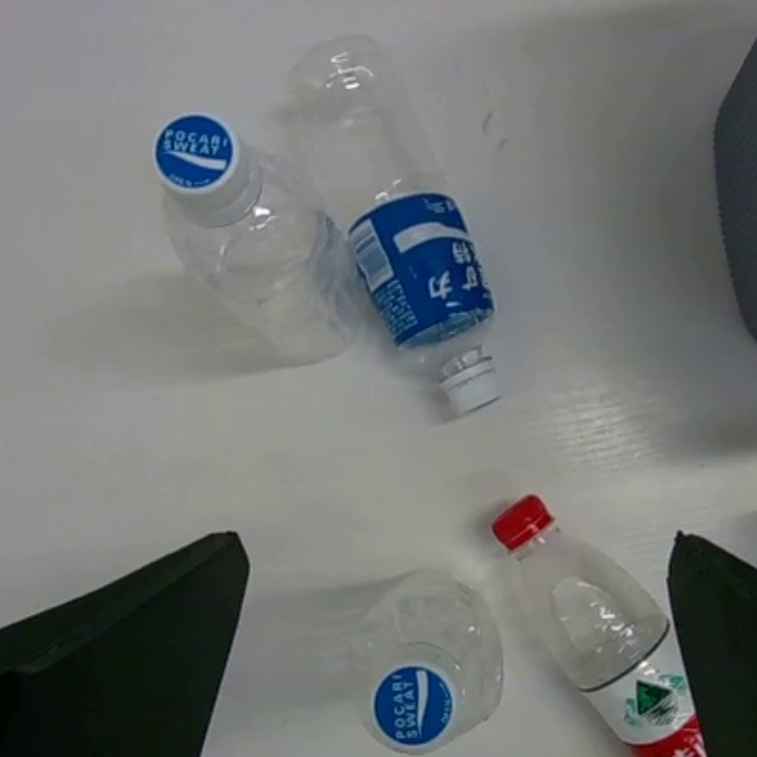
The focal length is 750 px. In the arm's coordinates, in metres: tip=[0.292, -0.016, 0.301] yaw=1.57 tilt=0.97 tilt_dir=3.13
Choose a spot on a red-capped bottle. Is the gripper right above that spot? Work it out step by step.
Red-capped bottle: at (608, 655)
Spot straight below the gripper: (463, 535)
Error right in the picture ≈ 0.075 m
Error up in the picture ≈ -0.063 m
Picture right, in the arm's axes = (cos(yaw), sin(yaw)) = (cos(1.57), sin(1.57)) = (0.001, 1.000)
Picture up, in the arm's axes = (-sin(yaw), cos(yaw)) = (-1.000, 0.001)
Move = error right · picture right + error up · picture up = 0.075 · (0.001, 1.000) + (-0.063) · (-1.000, 0.001) = (0.063, 0.075) m
Target = tip + move = (0.292, -0.016) + (0.063, 0.075) = (0.355, 0.059) m
Length of the move = √(0.063² + 0.075²) = 0.098 m
Lined up (within 0.02 m)? 0.098 ≥ 0.02, so no
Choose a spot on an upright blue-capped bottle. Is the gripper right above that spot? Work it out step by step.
Upright blue-capped bottle: at (422, 676)
Spot straight below the gripper: (463, 535)
Error right in the picture ≈ -0.011 m
Error up in the picture ≈ -0.043 m
Picture right, in the arm's axes = (cos(yaw), sin(yaw)) = (cos(1.57), sin(1.57)) = (0.001, 1.000)
Picture up, in the arm's axes = (-sin(yaw), cos(yaw)) = (-1.000, 0.001)
Move = error right · picture right + error up · picture up = -0.011 · (0.001, 1.000) + (-0.043) · (-1.000, 0.001) = (0.043, -0.011) m
Target = tip + move = (0.292, -0.016) + (0.043, -0.011) = (0.335, -0.027) m
Length of the move = √(0.043² + (-0.011)²) = 0.044 m
Lined up (within 0.02 m)? 0.044 ≥ 0.02, so no
